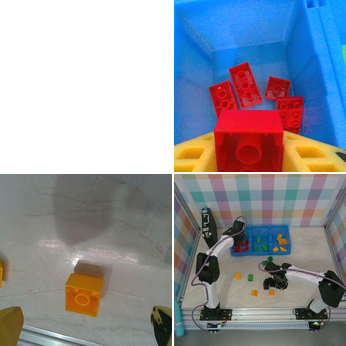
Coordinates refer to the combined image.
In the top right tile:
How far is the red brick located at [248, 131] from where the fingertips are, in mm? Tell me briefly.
Straight-line range from the fingertips to the red brick located at [248, 131]: 30 mm.
